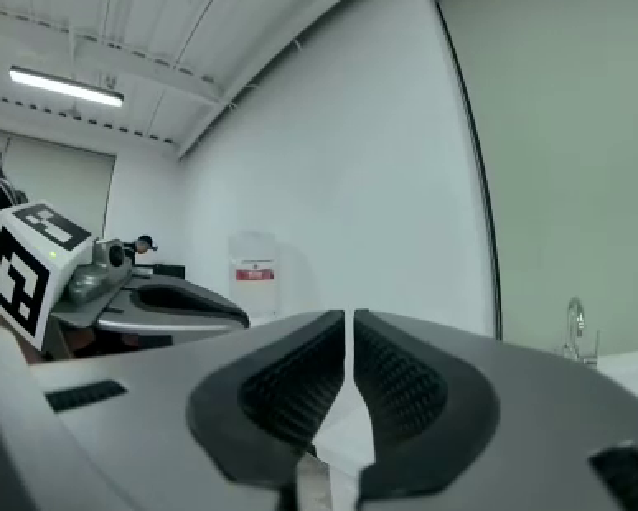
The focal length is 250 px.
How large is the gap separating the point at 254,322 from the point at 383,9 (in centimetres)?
183.3

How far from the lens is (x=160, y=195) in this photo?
3.356 metres

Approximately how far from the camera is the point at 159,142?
3.250 metres

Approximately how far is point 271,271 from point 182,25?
1942 millimetres

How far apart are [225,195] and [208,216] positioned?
457mm

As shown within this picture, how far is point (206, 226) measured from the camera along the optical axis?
101.35 inches

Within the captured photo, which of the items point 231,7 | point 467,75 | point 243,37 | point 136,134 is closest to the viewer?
point 467,75

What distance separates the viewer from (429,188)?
0.837m

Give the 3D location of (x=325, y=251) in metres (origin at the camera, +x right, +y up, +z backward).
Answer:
(0.032, 0.019, -1.247)

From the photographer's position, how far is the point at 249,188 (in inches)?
72.63

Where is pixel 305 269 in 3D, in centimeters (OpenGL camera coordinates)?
(-7.1, -7.6, -136.6)

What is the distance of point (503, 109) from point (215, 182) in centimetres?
251.4

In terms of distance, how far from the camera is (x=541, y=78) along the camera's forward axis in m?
0.566

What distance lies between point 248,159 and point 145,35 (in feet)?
4.557

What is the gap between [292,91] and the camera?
145.4cm

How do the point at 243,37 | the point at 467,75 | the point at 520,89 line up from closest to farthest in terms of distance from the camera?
the point at 520,89, the point at 467,75, the point at 243,37

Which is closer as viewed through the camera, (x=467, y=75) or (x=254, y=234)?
(x=467, y=75)

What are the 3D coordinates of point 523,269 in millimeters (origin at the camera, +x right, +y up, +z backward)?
(719, -89, -739)

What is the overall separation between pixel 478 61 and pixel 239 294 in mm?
1610

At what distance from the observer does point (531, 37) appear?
0.538 m

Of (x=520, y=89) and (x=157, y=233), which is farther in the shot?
(x=157, y=233)

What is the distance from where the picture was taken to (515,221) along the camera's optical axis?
2.445 feet

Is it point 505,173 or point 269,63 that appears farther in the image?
point 269,63
